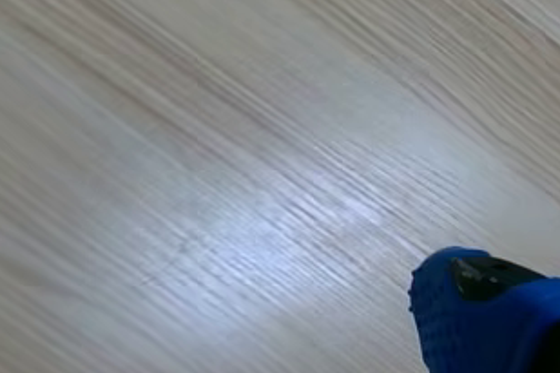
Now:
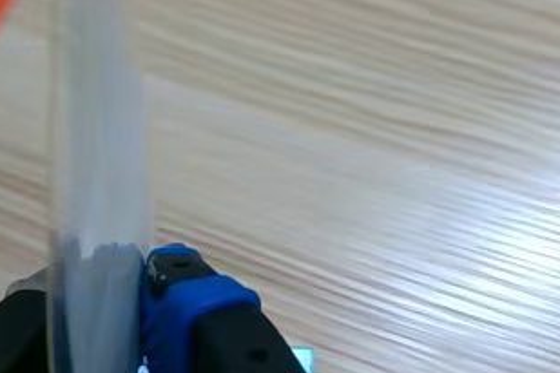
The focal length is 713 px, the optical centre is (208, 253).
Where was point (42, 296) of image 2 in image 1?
on the gripper
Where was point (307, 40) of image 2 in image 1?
out of view
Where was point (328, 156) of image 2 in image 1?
out of view
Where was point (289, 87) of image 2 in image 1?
out of view
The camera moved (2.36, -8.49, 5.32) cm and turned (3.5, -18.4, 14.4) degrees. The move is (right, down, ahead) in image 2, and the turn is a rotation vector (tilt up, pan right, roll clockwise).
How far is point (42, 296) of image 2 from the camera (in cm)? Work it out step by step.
Same point in image 1: it moves with the camera, so can't triangulate
Depth ≈ 10.8 cm
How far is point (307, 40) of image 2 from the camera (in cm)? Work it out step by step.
Same point in image 1: out of view, so can't triangulate
Depth ≈ 27.4 cm
